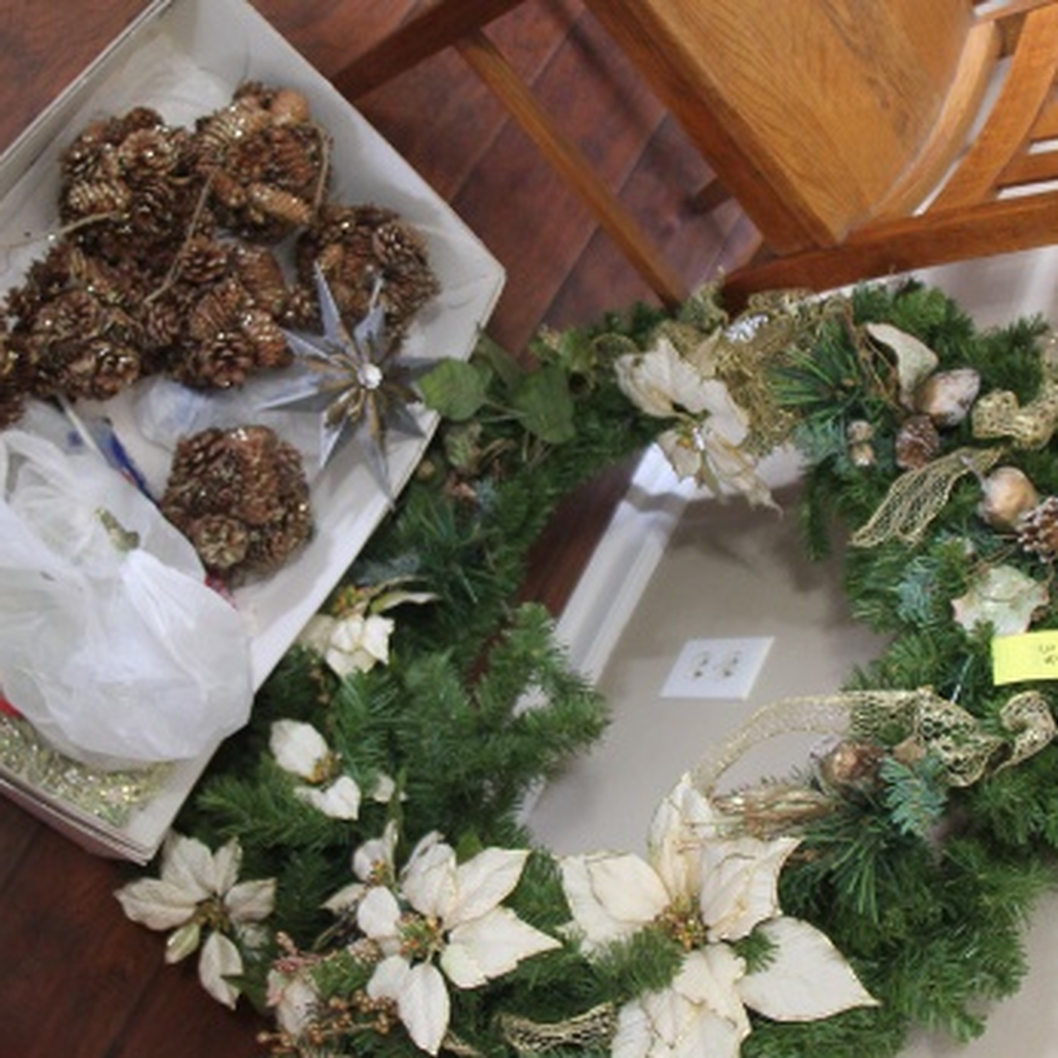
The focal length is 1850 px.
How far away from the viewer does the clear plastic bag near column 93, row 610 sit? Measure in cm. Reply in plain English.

Depth: 110.1 centimetres.

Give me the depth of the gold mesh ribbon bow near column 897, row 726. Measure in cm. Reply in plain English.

About 100.4 centimetres.

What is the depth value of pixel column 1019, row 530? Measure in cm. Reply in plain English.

102.3 centimetres.

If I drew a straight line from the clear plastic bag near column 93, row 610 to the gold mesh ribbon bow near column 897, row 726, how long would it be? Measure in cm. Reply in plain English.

About 47.0 centimetres.

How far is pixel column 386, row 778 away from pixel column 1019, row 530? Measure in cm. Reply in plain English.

About 40.8 centimetres.

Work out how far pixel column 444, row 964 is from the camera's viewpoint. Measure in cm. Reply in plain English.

It's roughly 101.3 centimetres from the lens.

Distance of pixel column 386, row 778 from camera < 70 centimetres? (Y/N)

N

